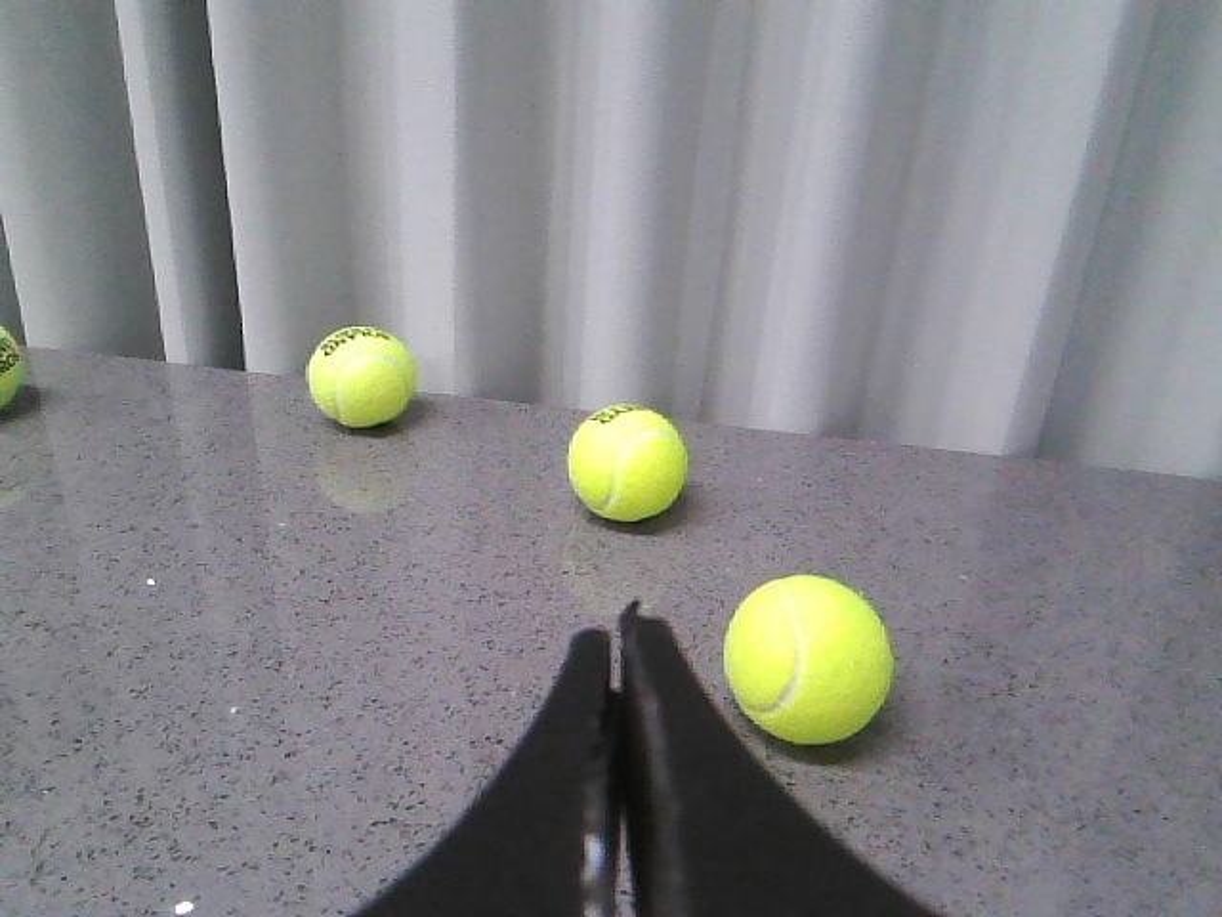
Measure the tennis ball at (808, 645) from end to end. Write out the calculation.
Real span ≈ 6.4 cm
Edge pixels: (808, 575), (808, 744)
Apparent span = 744 − 575 = 169 px
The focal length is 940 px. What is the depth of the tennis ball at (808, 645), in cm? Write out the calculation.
Depth = focal length × real span / apparent span = 940 × 6.4 / 169 = 35.6 cm
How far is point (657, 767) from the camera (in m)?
0.081
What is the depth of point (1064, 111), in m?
0.567
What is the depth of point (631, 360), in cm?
66.7
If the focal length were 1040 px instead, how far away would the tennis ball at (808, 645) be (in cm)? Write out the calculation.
Depth = focal length × real span / apparent span = 1040 × 6.4 / 169 = 39.4 cm
